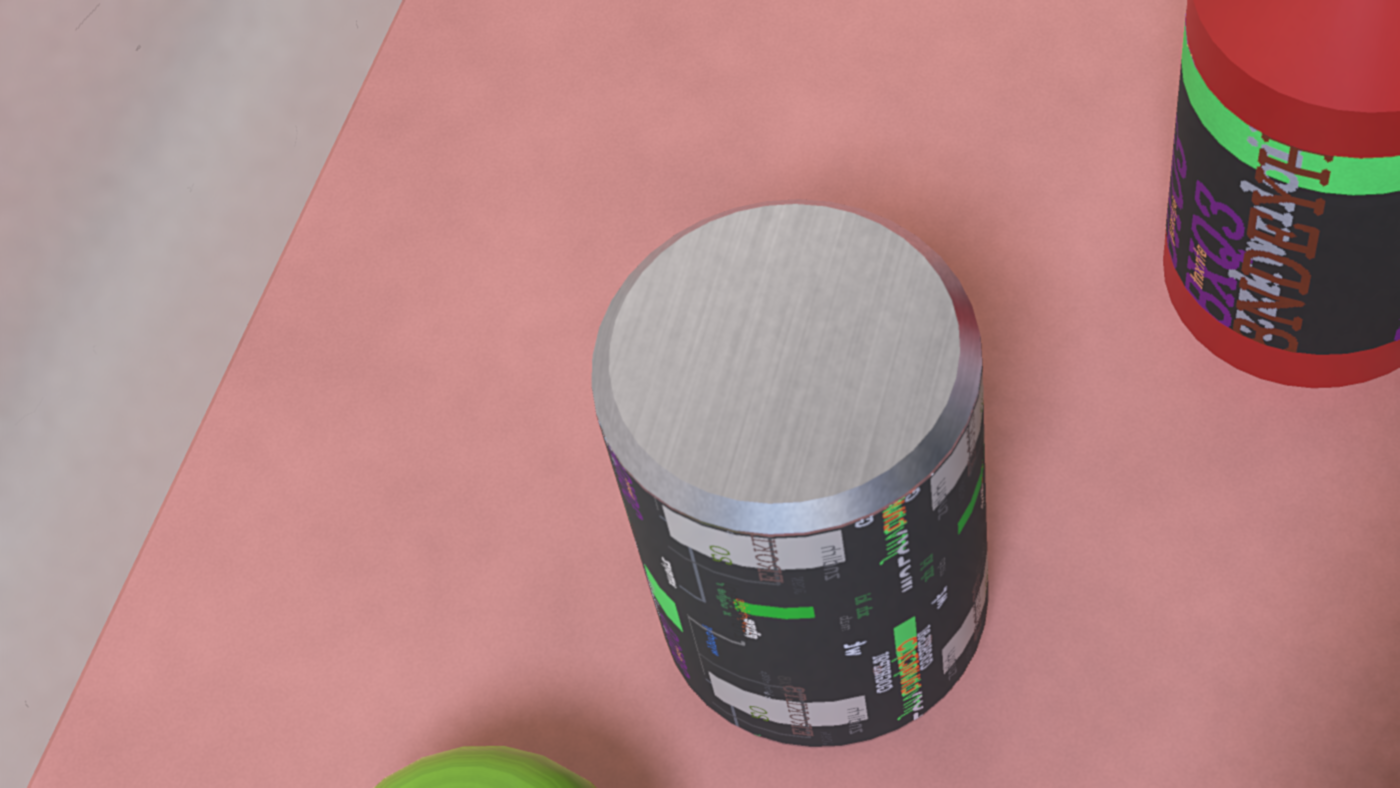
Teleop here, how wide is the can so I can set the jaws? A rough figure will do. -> About 3in
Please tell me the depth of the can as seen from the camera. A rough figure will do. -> About 17in
